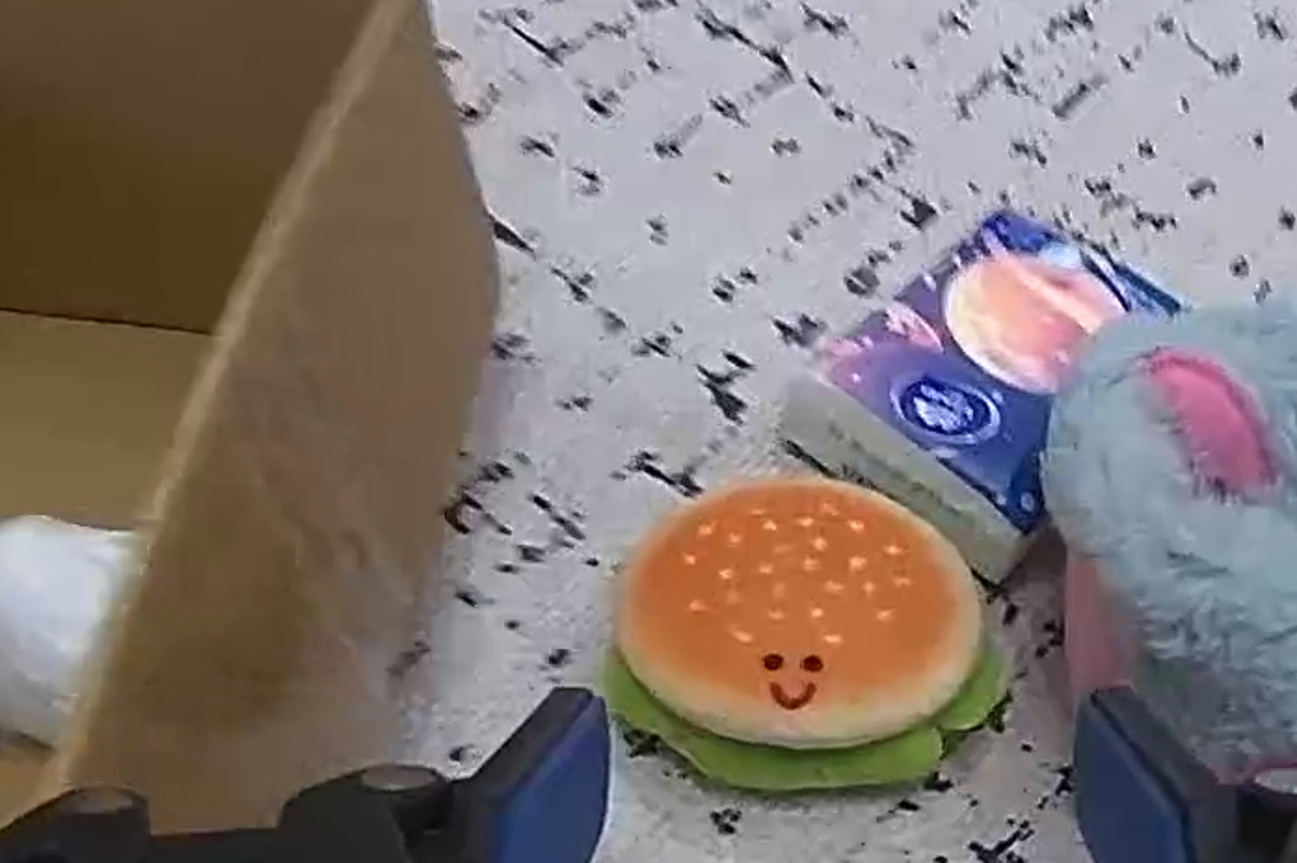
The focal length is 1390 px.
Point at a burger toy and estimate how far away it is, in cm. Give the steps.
Pixel: (793, 627)
Edges: (615, 634), (987, 634)
Span in pixels = 987 − 615 = 372 px
Real span ≈ 5.7 cm
Distance = focal length × real span ÷ span in pixels = 1390 × 5.7 ÷ 372 = 21.3 cm
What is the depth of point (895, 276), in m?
0.29
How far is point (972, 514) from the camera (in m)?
0.23
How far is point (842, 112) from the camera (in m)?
0.32
